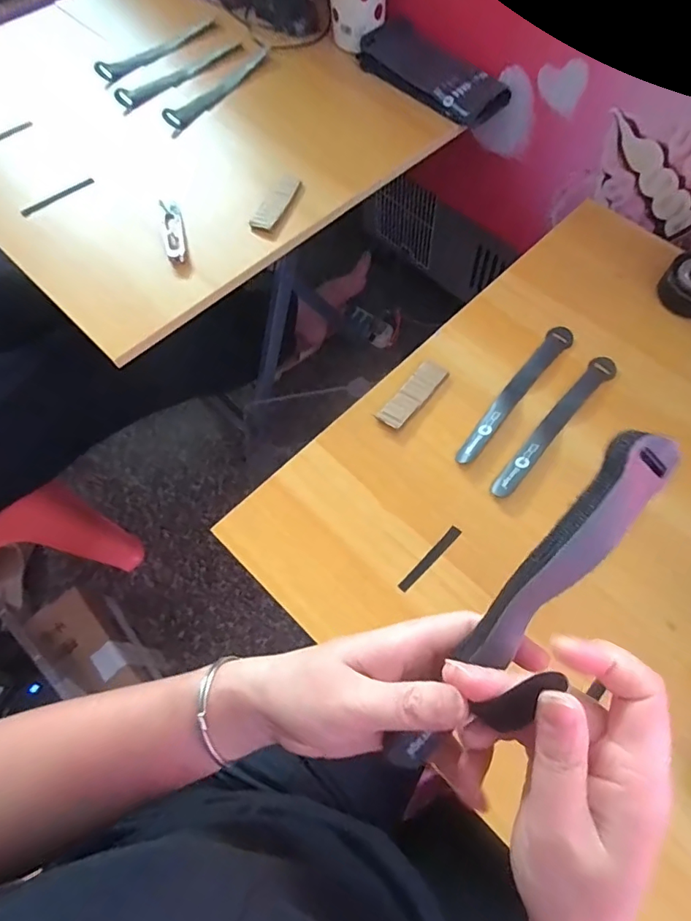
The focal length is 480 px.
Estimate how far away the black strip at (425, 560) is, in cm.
40.4
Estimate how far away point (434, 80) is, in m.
0.656
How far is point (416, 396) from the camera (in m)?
0.466
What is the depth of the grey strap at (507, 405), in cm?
48.0
